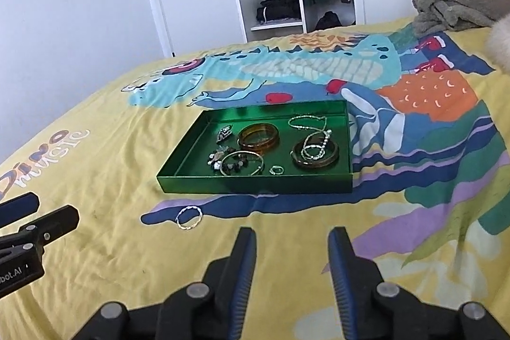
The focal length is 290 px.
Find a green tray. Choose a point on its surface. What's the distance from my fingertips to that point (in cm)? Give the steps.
Where the fingertips would meet: at (295, 237), depth ~ 12.9 cm
Green tray: at (319, 181), depth ~ 38.9 cm
Forward = object depth - fingertip depth = 38.9 - 12.9 = 26.0 cm
Right of the fingertips ~ 3.4 cm
Down from the fingertips ~ -0.4 cm
Distance = sqrt(forward**2 + right**2 + down**2) = sqrt(26.0**2 + 3.4**2 + (-0.4)**2) = 26.2 cm
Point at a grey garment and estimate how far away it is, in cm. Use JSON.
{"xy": [443, 6], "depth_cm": 72.7}
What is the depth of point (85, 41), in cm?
168.3
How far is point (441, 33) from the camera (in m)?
0.77
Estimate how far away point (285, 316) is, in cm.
25.7
